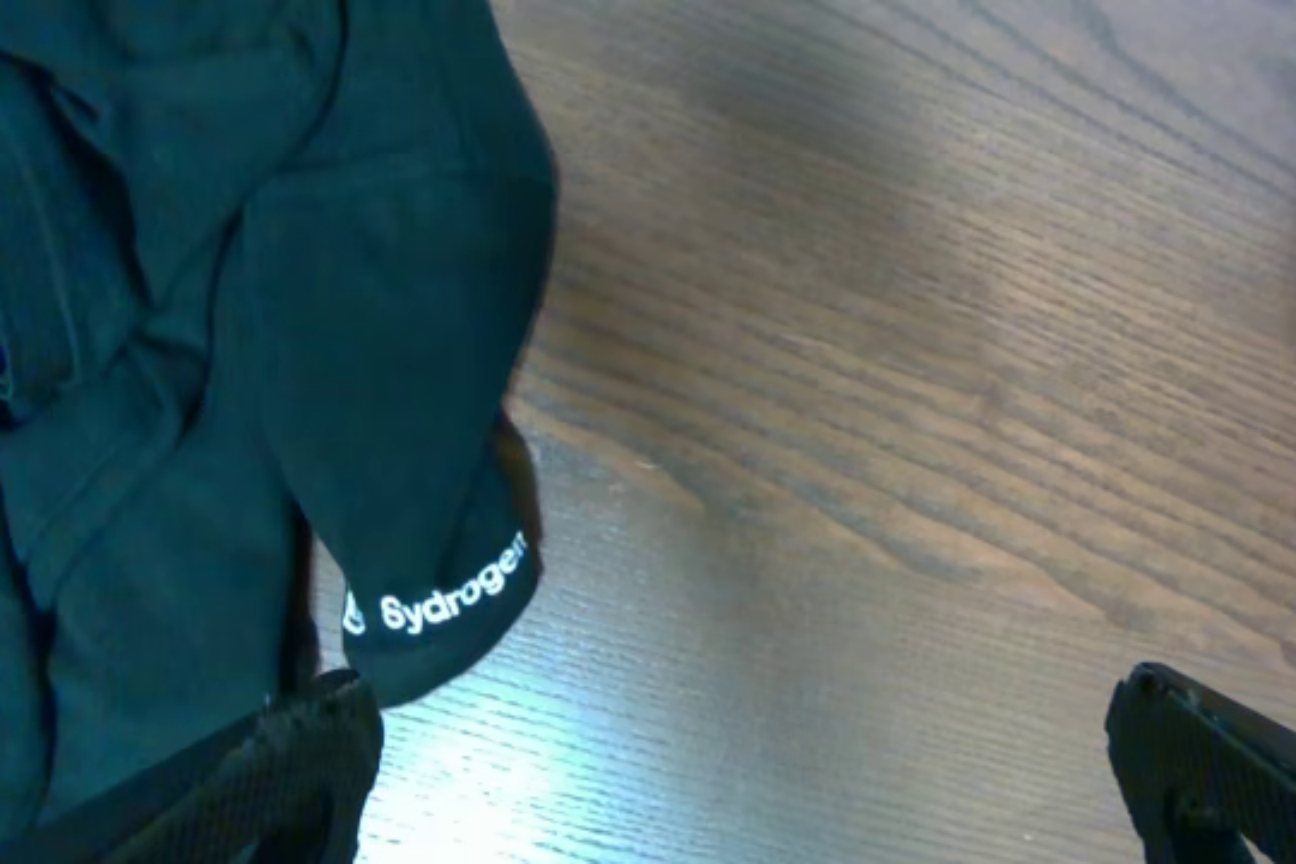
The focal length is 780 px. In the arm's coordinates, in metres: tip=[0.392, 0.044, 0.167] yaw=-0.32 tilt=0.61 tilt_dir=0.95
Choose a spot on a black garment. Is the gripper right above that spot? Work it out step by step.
Black garment: at (265, 176)
Going straight down, the gripper lands at: (639, 593)
Gap right in the picture ≈ -0.121 m
Gap up in the picture ≈ 0.130 m
Picture right, in the arm's axes = (cos(yaw), sin(yaw)) = (cos(-0.32), sin(-0.32)) = (0.949, -0.315)
Picture up, in the arm's axes = (-sin(yaw), cos(yaw)) = (0.315, 0.949)
Move = gap right × picture right + gap up × picture up = -0.121 × (0.949, -0.315) + 0.130 × (0.315, 0.949) = (-0.074, 0.161) m
Target = tip + move = (0.392, 0.044) + (-0.074, 0.161) = (0.318, 0.205) m
Length of the move = √((-0.074)² + 0.161²) = 0.177 m
Lined up (within 0.02 m)? 0.177 ≥ 0.02, so no
